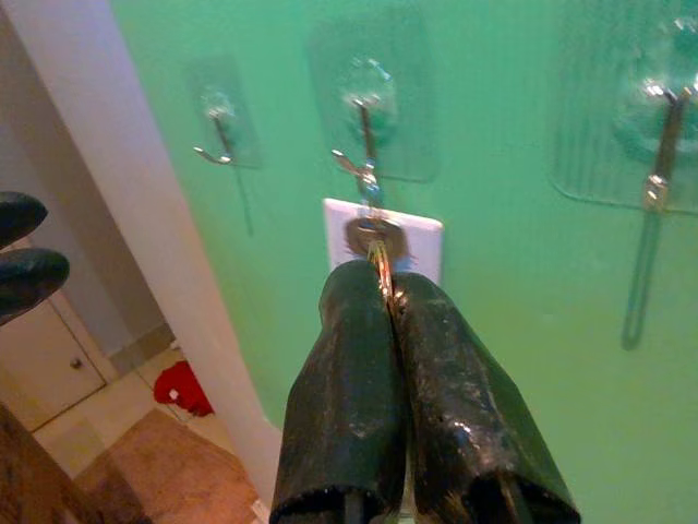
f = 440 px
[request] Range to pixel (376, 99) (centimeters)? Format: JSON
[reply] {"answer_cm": 14}
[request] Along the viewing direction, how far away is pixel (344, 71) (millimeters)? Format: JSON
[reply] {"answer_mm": 148}
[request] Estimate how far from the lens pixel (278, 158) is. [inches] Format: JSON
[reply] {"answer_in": 8}
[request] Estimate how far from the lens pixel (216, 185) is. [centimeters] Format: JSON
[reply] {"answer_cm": 25}
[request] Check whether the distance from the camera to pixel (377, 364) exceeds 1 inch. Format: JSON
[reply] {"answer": true}
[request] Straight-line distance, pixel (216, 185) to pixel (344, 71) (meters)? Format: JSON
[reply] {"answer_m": 0.13}
